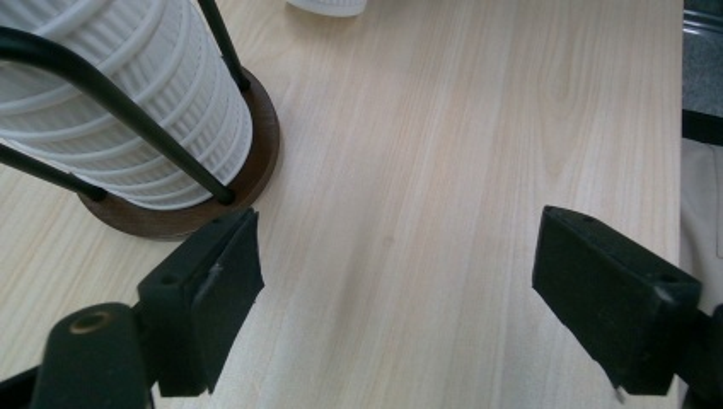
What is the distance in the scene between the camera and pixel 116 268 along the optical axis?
0.597ft

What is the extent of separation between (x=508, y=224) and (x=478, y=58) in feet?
0.347

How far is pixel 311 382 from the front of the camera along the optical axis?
169 millimetres

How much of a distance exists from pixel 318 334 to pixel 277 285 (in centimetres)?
3.1

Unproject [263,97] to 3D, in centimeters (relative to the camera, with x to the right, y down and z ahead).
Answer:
(-5.3, -5.8, 20.0)

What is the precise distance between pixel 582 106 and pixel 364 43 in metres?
0.137

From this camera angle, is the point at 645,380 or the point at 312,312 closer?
the point at 645,380

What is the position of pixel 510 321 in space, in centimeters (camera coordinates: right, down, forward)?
(7.3, 5.7, 18.0)

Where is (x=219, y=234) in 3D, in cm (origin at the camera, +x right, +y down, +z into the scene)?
(-3.3, 0.7, 8.4)

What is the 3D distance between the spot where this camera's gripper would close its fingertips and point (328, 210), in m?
0.085

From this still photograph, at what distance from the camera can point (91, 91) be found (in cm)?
8.8

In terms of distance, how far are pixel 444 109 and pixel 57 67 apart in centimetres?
17.9

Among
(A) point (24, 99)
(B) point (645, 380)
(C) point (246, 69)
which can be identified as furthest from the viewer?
(C) point (246, 69)

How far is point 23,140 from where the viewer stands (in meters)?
0.109

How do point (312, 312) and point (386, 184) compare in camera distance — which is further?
point (386, 184)

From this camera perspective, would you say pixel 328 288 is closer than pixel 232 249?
No

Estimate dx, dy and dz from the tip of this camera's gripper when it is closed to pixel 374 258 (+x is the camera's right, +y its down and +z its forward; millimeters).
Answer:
(-3, 20, 74)

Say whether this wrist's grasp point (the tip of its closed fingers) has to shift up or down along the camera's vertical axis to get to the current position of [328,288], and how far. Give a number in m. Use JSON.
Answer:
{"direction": "down", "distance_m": 0.034}

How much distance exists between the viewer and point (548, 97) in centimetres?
22.1

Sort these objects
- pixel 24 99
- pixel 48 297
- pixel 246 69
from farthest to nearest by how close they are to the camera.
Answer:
pixel 246 69
pixel 48 297
pixel 24 99

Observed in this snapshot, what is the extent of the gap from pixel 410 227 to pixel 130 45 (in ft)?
0.459

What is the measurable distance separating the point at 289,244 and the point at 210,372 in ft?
0.387

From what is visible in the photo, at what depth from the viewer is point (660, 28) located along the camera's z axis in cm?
24.3

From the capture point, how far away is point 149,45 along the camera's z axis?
104 mm

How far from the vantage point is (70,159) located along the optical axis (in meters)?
0.121

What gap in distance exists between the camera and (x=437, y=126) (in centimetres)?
21.2

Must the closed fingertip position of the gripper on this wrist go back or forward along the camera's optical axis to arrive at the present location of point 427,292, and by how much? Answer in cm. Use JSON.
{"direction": "forward", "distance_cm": 7.0}
